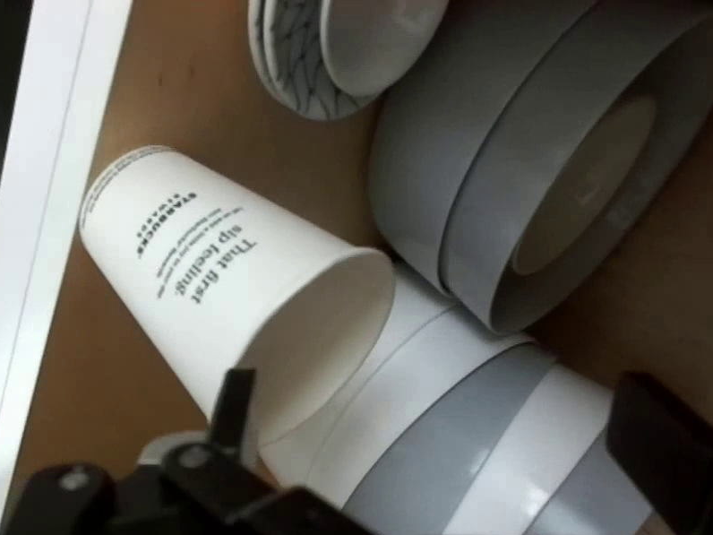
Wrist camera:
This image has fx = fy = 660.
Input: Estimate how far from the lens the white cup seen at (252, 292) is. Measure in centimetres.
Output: 18.2 centimetres
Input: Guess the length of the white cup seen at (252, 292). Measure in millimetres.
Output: 110 millimetres
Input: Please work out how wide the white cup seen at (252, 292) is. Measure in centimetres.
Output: 6.3 centimetres
